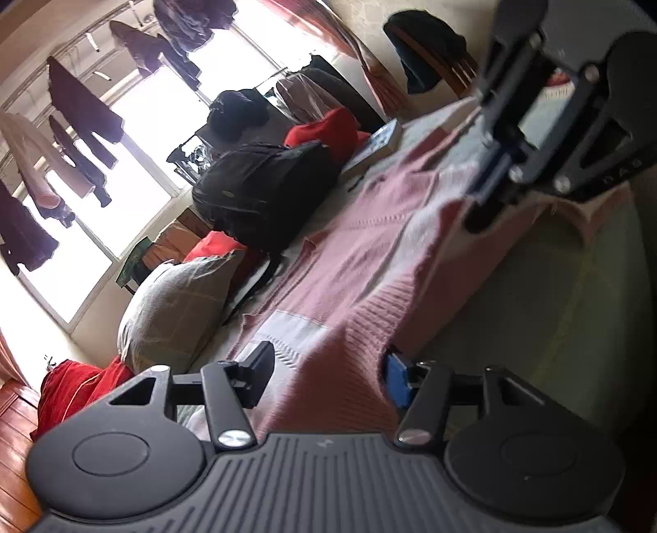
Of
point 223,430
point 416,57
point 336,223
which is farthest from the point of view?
point 416,57

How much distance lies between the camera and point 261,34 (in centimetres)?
229.9

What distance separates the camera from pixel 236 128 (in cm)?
177.3

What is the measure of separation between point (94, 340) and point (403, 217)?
8.909 ft

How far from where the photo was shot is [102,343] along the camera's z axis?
6.751 feet

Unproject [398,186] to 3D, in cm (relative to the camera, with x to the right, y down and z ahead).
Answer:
(11.6, -14.1, 46.0)

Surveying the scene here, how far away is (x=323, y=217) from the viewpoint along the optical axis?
725 mm

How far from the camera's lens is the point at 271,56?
2499mm

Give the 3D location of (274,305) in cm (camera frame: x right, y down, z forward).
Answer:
(-8.7, 5.0, 51.9)

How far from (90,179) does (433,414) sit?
2.222 meters

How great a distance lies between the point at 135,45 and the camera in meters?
1.146

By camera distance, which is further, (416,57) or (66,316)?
(66,316)

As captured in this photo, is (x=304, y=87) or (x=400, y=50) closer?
(x=400, y=50)

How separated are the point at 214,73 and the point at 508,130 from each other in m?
3.118

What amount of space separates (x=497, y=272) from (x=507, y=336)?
66 mm

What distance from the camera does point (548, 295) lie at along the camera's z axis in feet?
0.576

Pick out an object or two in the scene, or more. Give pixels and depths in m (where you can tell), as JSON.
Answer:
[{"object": "bright window", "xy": [135, 135]}, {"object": "pink knit sweater", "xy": [361, 254], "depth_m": 0.409}, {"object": "black backpack", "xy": [262, 192], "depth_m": 0.718}, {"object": "grey pillow", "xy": [180, 303], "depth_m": 0.713}, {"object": "book", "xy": [378, 143], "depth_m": 0.835}]

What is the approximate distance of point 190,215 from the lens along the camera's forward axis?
6.152 feet
